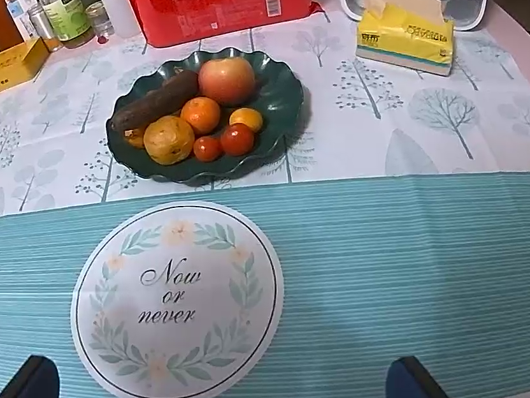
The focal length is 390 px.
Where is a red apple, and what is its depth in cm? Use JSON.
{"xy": [226, 81], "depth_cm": 41.5}
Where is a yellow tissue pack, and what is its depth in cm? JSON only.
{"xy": [403, 29], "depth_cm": 41.3}
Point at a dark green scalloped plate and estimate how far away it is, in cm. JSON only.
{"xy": [279, 89], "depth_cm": 44.7}
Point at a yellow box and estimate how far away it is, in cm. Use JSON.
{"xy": [14, 66], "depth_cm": 62.3}
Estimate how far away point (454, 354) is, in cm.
26.6
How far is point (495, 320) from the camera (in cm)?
26.9
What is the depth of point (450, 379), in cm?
25.7
